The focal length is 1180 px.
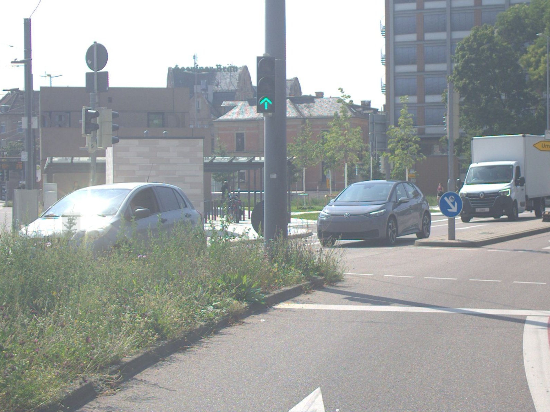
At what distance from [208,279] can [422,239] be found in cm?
1664

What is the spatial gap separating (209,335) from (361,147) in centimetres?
4409

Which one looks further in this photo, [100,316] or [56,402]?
[100,316]

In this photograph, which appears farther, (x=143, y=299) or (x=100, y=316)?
(x=143, y=299)

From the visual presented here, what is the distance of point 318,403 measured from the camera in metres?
8.09

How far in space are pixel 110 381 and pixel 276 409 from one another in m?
1.14

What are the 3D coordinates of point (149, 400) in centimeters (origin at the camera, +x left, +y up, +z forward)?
(85, -132, 801)

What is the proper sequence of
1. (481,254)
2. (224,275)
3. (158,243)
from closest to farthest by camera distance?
(224,275) → (158,243) → (481,254)

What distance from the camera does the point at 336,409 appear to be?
793cm

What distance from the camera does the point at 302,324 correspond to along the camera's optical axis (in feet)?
40.2

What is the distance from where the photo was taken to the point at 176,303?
36.5 ft

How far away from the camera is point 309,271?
15.8 metres

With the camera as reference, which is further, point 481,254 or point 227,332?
point 481,254

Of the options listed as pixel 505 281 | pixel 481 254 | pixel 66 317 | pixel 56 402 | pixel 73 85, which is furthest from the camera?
pixel 73 85

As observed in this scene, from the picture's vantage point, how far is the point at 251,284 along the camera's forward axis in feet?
44.1

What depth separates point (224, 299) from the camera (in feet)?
40.5

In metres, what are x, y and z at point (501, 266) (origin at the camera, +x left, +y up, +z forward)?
(-3.98, -1.05, 20.69)

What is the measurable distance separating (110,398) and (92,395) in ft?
0.46

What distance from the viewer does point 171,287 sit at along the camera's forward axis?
12139mm

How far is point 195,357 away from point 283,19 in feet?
26.4

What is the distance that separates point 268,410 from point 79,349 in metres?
1.68

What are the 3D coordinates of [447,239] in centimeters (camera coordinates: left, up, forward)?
(-391, -76, 2664)

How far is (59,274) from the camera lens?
405 inches
